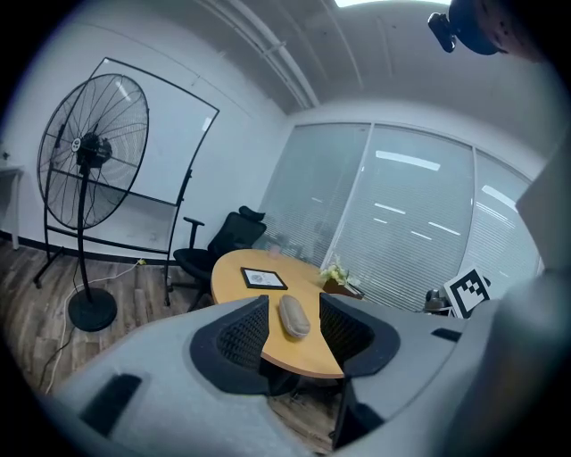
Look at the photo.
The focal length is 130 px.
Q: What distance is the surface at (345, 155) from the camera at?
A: The estimated depth of the surface at (345, 155) from the camera is 121.9 centimeters.
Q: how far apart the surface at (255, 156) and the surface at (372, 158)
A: The distance of the surface at (255, 156) from the surface at (372, 158) is about 133.3 centimeters.
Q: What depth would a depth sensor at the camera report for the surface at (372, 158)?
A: The camera sees the surface at (372, 158) at a depth of 106.2 centimeters.
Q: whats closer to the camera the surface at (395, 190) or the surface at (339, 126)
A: Of the surface at (395, 190) and the surface at (339, 126), nearest the camera position is the surface at (395, 190).
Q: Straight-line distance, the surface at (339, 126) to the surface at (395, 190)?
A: From the surface at (339, 126) to the surface at (395, 190) it is 99.0 centimeters.
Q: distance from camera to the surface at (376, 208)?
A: The surface at (376, 208) sits 100.9 centimeters from the camera.
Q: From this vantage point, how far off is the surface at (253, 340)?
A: Looking through the camera, the surface at (253, 340) is about 7.1 centimeters away.
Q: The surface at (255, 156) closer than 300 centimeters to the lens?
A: Yes.
